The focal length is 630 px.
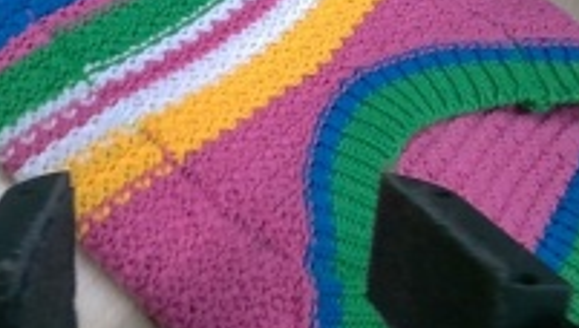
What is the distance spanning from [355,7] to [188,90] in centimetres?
6.4

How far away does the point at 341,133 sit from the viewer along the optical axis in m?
0.171

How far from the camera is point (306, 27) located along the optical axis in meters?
0.186

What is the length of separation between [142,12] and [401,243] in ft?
0.346

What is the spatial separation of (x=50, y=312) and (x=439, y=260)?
0.052 meters

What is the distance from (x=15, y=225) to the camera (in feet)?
0.251

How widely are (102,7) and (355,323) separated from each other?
103 mm

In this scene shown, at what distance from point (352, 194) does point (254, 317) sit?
4.3 cm

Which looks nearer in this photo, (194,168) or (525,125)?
(194,168)

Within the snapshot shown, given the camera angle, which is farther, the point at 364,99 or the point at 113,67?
the point at 364,99

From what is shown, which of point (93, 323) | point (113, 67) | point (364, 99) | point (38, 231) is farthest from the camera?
point (364, 99)

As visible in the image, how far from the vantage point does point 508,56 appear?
0.203 m

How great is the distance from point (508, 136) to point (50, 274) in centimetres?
14.8

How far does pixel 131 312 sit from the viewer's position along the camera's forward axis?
0.134 m

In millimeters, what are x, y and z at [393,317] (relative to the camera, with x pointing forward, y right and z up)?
(99, 15, -24)

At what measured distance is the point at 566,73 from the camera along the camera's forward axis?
0.663ft

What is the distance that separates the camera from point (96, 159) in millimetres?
141

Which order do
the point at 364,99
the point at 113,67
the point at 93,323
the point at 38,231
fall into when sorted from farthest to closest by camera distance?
the point at 364,99 > the point at 113,67 > the point at 93,323 > the point at 38,231

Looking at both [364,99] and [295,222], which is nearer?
[295,222]

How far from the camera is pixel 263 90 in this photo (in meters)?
0.170

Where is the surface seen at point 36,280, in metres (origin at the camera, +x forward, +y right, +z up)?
(0.071, -0.031, -0.014)

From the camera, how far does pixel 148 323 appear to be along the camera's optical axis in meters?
0.134

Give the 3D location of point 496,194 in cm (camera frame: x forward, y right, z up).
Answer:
(18.0, 5.4, -0.8)
